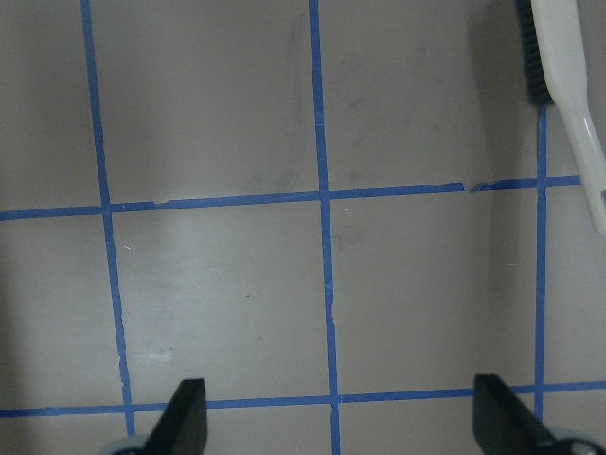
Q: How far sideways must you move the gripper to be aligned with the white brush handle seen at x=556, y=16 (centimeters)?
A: About 22.1 cm right, I think.
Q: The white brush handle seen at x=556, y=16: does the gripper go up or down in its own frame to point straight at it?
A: Go up.
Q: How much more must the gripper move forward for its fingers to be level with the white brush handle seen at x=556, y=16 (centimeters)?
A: Approximately 26.6 cm.
